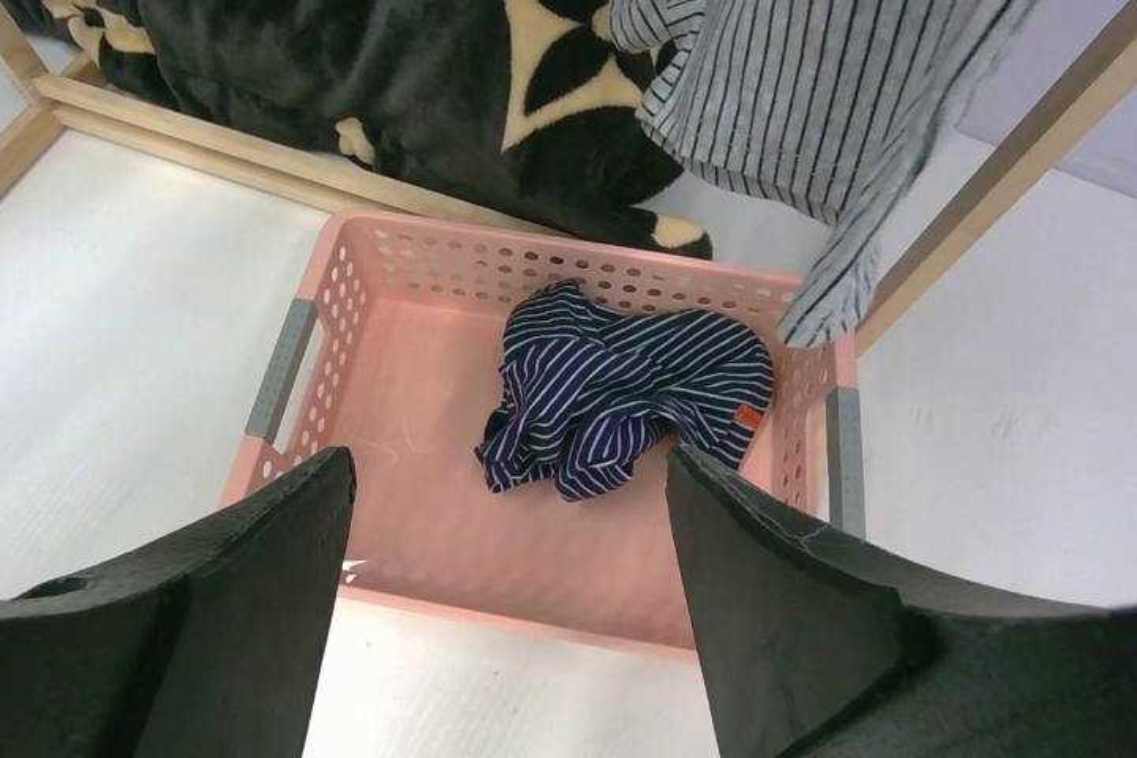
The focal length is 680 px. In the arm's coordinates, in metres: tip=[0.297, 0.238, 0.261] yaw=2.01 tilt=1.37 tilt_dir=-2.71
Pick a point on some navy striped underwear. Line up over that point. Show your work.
Navy striped underwear: at (618, 379)
Spot straight below the gripper: (500, 624)
Error right in the picture ≈ 0.061 m
Error up in the picture ≈ 0.113 m
Picture right, in the arm's axes = (cos(yaw), sin(yaw)) = (cos(2.01), sin(2.01)) = (-0.425, 0.905)
Picture up, in the arm's axes = (-sin(yaw), cos(yaw)) = (-0.905, -0.425)
Move = error right × picture right + error up × picture up = 0.061 × (-0.425, 0.905) + 0.113 × (-0.905, -0.425) = (-0.128, 0.007) m
Goal = tip + move = (0.297, 0.238) + (-0.128, 0.007) = (0.169, 0.245) m
Length of the move = √((-0.128)² + 0.007²) = 0.128 m
Already lined up (within 0.02 m)? 0.128 ≥ 0.02, so no
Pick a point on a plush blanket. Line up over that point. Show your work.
Plush blanket: at (474, 95)
Spot straight below the gripper: (500, 624)
Error right in the picture ≈ -0.018 m
Error up in the picture ≈ 0.251 m
Picture right, in the arm's axes = (cos(yaw), sin(yaw)) = (cos(2.01), sin(2.01)) = (-0.425, 0.905)
Picture up, in the arm's axes = (-sin(yaw), cos(yaw)) = (-0.905, -0.425)
Move = error right × picture right + error up × picture up = -0.018 × (-0.425, 0.905) + 0.251 × (-0.905, -0.425) = (-0.220, -0.123) m
Goal = tip + move = (0.297, 0.238) + (-0.220, -0.123) = (0.077, 0.115) m
Length of the move = √((-0.220)² + (-0.123)²) = 0.252 m
Already lined up (within 0.02 m)? 0.252 ≥ 0.02, so no
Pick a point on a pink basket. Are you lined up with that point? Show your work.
Pink basket: at (534, 561)
Spot straight below the gripper: (500, 624)
Error right in the picture ≈ 0.019 m
Error up in the picture ≈ 0.034 m
Picture right, in the arm's axes = (cos(yaw), sin(yaw)) = (cos(2.01), sin(2.01)) = (-0.425, 0.905)
Picture up, in the arm's axes = (-sin(yaw), cos(yaw)) = (-0.905, -0.425)
Move = error right × picture right + error up × picture up = 0.019 × (-0.425, 0.905) + 0.034 × (-0.905, -0.425) = (-0.039, 0.003) m
Goal = tip + move = (0.297, 0.238) + (-0.039, 0.003) = (0.258, 0.241) m
Length of the move = √((-0.039)² + 0.003²) = 0.039 m
Lined up (within 0.02 m)? 0.039 ≥ 0.02, so no
